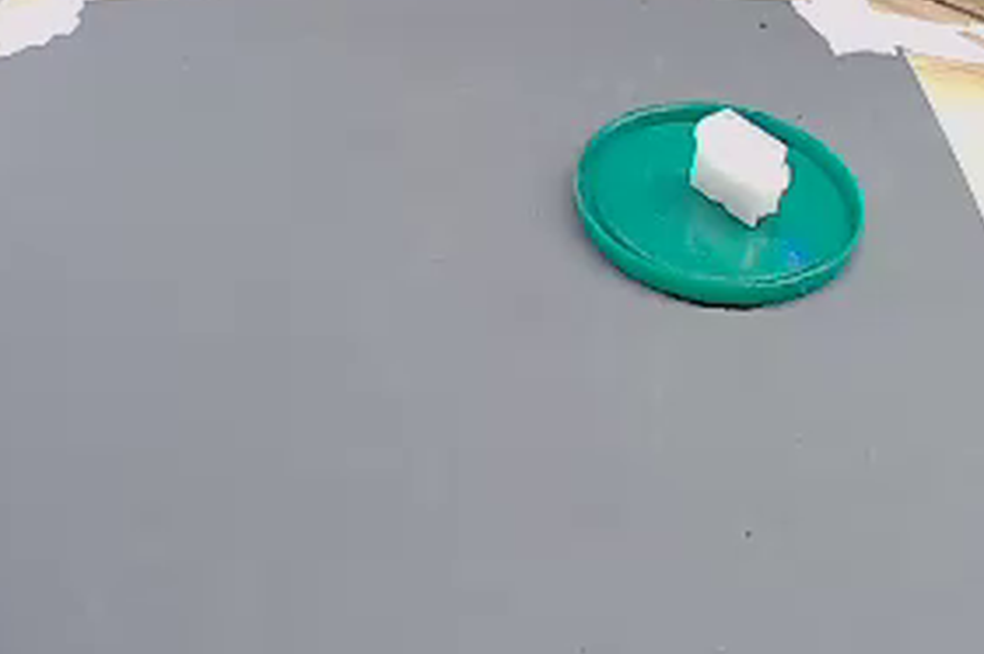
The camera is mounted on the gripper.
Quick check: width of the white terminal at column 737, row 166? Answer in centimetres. Approx. 3.0 centimetres
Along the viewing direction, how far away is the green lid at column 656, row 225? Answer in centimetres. Approx. 28.0 centimetres
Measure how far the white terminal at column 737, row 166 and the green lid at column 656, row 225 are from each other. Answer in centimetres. Approx. 2.9 centimetres
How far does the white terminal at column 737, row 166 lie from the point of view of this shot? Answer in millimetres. Approx. 275 millimetres
